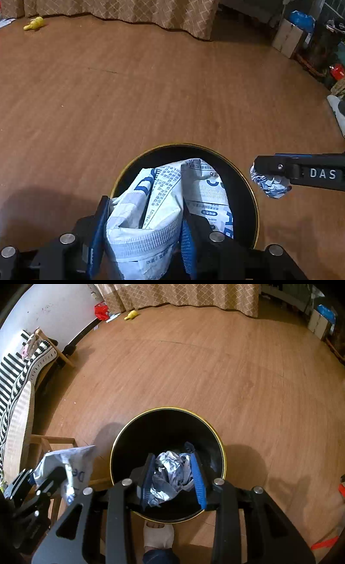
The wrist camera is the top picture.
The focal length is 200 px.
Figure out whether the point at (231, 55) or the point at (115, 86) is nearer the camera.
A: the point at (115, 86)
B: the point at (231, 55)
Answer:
A
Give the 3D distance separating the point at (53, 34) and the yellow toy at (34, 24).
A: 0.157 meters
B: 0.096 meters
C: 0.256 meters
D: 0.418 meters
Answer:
C
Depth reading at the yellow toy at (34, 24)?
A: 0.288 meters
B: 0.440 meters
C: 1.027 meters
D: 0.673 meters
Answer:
C
